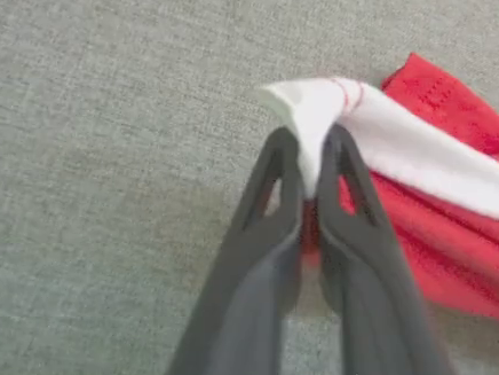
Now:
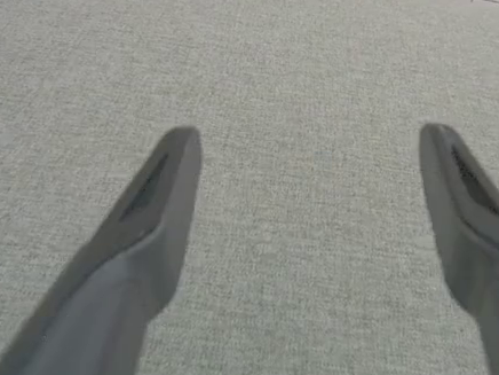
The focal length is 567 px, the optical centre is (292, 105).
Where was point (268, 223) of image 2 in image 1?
out of view
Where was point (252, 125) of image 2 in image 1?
out of view
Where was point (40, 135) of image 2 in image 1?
out of view
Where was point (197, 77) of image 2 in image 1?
out of view
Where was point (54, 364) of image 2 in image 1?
on the gripper
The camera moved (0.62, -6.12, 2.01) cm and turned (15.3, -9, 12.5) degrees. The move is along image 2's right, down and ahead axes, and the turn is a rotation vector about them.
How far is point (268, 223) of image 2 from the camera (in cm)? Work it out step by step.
In image 1: out of view, so can't triangulate
Depth by eye: about 21.2 cm
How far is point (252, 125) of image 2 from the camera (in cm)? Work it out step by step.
In image 1: out of view, so can't triangulate
Depth by eye: about 25.1 cm
